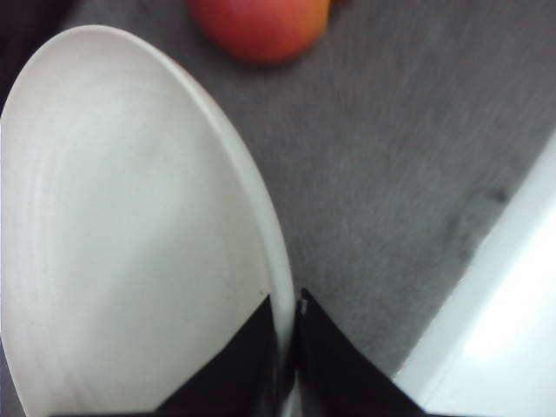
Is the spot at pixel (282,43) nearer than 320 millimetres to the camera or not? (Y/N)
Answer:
Y.
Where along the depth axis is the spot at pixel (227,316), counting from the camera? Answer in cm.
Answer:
14.7 centimetres.
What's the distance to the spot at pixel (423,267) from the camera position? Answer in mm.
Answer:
217 millimetres.
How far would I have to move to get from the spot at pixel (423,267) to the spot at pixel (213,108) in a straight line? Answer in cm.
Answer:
14.9 centimetres.
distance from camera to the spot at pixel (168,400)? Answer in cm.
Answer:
7.1 centimetres.
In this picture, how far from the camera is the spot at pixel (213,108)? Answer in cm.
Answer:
12.5 centimetres.
